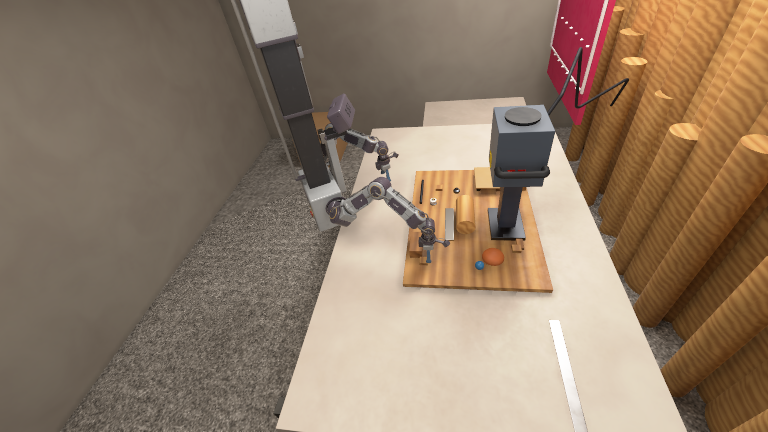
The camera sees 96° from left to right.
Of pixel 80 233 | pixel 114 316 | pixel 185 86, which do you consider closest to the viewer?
pixel 80 233

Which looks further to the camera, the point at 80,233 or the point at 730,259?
the point at 80,233

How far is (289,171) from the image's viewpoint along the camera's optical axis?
3808mm

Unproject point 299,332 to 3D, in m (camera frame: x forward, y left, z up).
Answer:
(2.323, 0.567, -0.781)

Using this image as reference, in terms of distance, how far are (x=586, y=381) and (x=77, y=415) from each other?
109.14 inches

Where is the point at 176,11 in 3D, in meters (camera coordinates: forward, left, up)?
(2.886, 1.729, 1.704)

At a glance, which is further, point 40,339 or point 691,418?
point 40,339

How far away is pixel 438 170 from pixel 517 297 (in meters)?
1.007

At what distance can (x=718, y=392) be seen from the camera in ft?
5.460

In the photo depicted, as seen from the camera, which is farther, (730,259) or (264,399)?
(264,399)

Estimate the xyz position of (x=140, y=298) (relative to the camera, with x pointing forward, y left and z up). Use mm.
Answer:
(2560, 1800, -610)

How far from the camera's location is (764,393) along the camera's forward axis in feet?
4.531

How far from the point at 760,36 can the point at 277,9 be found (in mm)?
1805

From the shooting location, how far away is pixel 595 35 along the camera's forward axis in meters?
2.000

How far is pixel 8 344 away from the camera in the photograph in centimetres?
179.1

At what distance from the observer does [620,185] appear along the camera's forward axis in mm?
2353

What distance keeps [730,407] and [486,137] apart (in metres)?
1.866

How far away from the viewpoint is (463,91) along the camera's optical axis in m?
3.690

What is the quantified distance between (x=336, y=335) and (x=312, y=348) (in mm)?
108

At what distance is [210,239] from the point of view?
3.129m

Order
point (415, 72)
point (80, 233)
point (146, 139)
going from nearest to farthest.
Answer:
point (80, 233) < point (146, 139) < point (415, 72)

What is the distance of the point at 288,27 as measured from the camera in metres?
1.234

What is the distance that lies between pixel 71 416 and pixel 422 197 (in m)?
2.484
